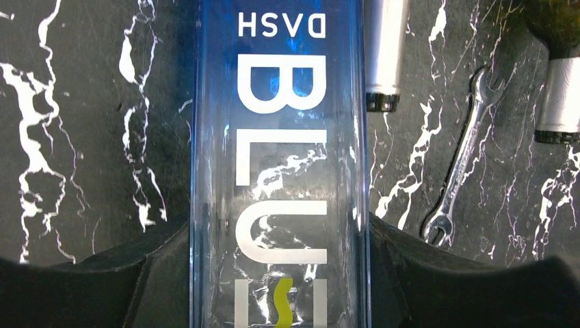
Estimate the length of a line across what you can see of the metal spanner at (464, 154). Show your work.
Actual span ≈ 14.1 cm
Endpoints: (439, 229), (488, 85)
Span in pixels = √((488 - 439)² + (229 - 85)²) = 152 px
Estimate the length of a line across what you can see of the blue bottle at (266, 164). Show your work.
Actual span ≈ 5.6 cm
Endpoints: (192, 164), (365, 164)
Span in pixels = 365 - 192 = 173 px
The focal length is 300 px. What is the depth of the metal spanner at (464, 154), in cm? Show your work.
Distance from the camera = focal length · actual span / span in pixels = 300 · 14.1 / 152 = 27.8 cm
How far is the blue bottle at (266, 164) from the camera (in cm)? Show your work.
Distance from the camera = focal length · actual span / span in pixels = 300 · 5.6 / 173 = 9.7 cm
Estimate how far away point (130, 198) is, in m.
0.199
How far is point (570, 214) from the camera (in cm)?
34.8
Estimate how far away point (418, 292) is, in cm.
6.4
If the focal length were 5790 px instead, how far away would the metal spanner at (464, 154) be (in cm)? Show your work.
Distance from the camera = focal length · actual span / span in pixels = 5790 · 14.1 / 152 = 537.1 cm
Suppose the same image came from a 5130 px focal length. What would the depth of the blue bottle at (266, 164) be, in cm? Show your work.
Distance from the camera = focal length · actual span / span in pixels = 5130 · 5.6 / 173 = 166.1 cm
